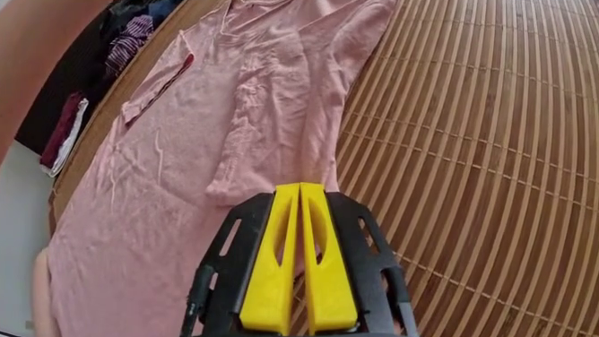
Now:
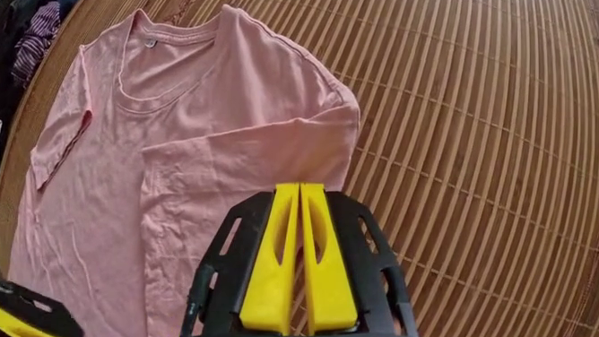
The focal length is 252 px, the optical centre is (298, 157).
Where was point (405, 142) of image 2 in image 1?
[429, 9]
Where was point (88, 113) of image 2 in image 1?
[190, 57]
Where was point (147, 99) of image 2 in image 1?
[245, 33]
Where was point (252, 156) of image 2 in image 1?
[326, 30]
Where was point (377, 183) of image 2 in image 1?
[413, 28]
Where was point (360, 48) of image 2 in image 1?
out of view
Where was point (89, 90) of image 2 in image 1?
[190, 48]
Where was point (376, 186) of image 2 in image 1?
[413, 29]
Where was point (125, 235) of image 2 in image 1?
[212, 111]
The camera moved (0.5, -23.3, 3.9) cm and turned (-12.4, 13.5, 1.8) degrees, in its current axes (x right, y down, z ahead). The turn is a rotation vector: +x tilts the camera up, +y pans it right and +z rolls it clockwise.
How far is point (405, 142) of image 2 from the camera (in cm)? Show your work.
In image 1: (429, 9)
Lens distortion: too large to triangulate
Estimated depth ≈ 20.7 cm
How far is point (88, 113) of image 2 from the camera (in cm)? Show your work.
In image 1: (190, 57)
Lens distortion: too large to triangulate
Estimated depth ≈ 34.9 cm
